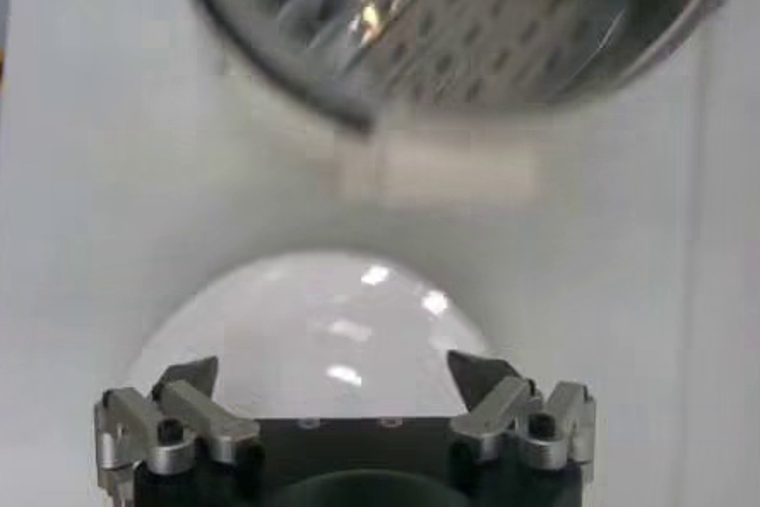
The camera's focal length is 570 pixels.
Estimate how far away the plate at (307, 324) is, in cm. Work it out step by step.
Actual size ~ 24.8 cm
Edge pixels: (154, 334), (480, 334)
Apparent size = 480 - 154 = 326 px
Distance = focal length * actual size / apparent size = 570 * 24.8 / 326 = 43.4 cm
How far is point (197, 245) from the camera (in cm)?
43.8
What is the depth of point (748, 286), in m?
0.507
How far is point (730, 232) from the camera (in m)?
0.505
